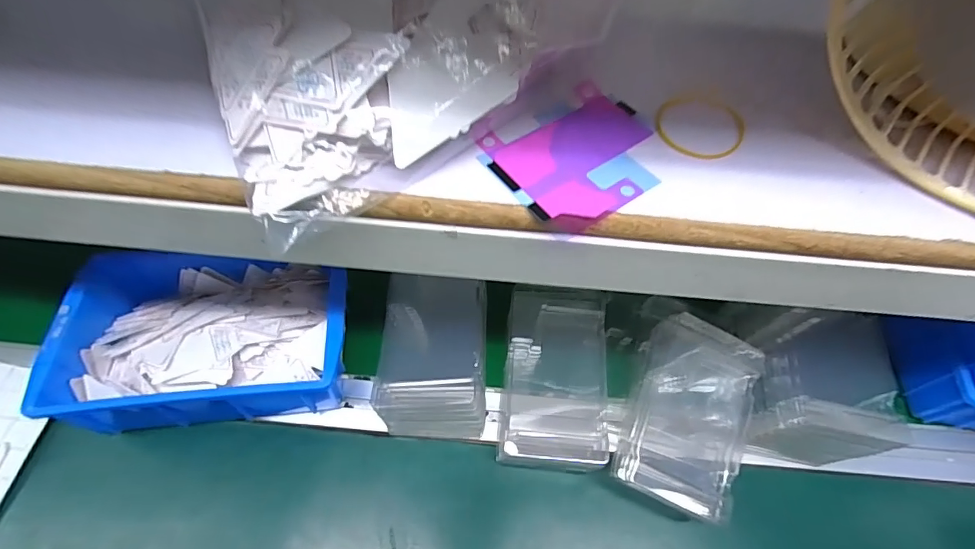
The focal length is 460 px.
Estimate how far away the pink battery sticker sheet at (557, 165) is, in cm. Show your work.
Edge pixels: (515, 195), (642, 119)
Actual size ≈ 6.9 cm
Size in pixels = √((642 - 515)² + (195 - 119)²) = 148 px
Depth = focal length × actual size / size in pixels = 460 × 6.9 / 148 = 21.4 cm
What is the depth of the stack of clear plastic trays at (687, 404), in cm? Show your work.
Edge pixels: (713, 325), (668, 505)
Actual size ≈ 13.8 cm
Size in pixels = √((713 - 668)² + (505 - 325)²) = 186 px
Depth = focal length × actual size / size in pixels = 460 × 13.8 / 186 = 34.1 cm
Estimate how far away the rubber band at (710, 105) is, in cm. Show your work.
Edge pixels: (654, 127), (746, 127)
Actual size ≈ 4.5 cm
Size in pixels = 746 - 654 = 92 px
Depth = focal length × actual size / size in pixels = 460 × 4.5 / 92 = 22.5 cm
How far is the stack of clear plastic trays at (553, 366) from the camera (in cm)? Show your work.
Edge pixels: (563, 287), (551, 466)
Actual size ≈ 14.0 cm
Size in pixels = √((563 - 551)² + (466 - 287)²) = 179 px
Depth = focal length × actual size / size in pixels = 460 × 14.0 / 179 = 36.0 cm
